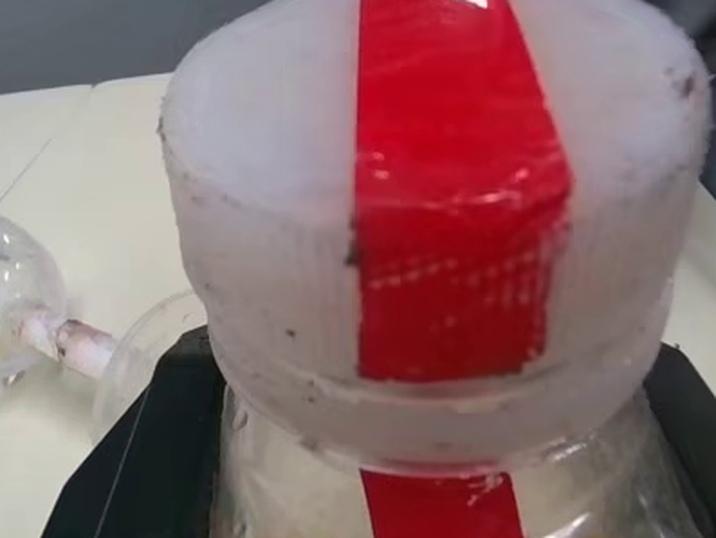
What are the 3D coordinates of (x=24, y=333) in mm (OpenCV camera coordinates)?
(-127, 24, 270)

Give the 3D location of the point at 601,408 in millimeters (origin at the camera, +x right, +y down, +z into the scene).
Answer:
(21, 12, 62)

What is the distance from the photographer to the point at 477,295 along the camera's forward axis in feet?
0.187

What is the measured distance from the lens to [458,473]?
6.0 cm

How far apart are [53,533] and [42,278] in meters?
0.252

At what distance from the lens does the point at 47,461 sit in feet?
0.825

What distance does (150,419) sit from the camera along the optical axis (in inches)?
2.72

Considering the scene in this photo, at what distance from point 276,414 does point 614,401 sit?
0.097ft

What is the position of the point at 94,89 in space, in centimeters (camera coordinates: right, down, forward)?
(-23.3, -16.0, 63.3)

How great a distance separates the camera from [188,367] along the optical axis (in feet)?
0.244

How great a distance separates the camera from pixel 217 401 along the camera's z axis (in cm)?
7.1

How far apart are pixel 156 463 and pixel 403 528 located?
2.3 cm

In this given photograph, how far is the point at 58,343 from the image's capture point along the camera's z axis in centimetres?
25.8

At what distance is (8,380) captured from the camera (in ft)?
0.960

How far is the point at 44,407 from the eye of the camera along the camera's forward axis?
0.276 meters

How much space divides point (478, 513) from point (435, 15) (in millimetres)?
43
